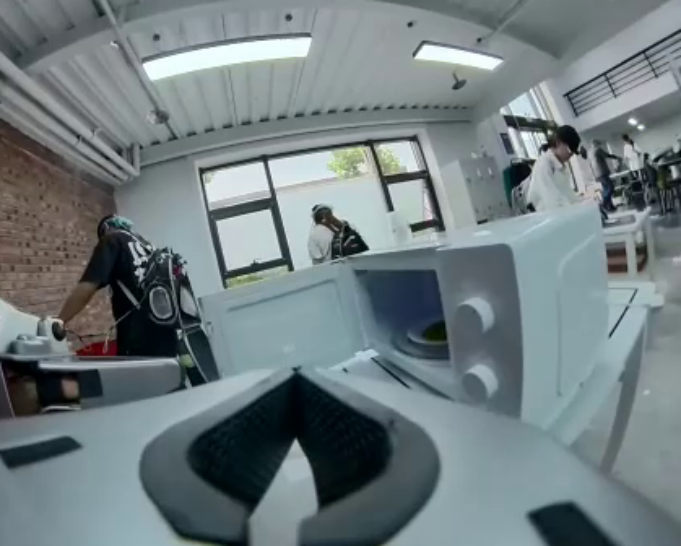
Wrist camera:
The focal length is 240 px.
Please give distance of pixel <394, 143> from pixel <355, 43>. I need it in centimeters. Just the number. 163.7
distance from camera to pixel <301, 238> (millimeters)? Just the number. 2686
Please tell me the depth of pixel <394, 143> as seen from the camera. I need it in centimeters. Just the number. 296.2
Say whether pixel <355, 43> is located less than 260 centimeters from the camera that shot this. yes
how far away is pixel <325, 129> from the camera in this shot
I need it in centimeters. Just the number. 242.9
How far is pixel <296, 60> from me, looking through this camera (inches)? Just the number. 58.8
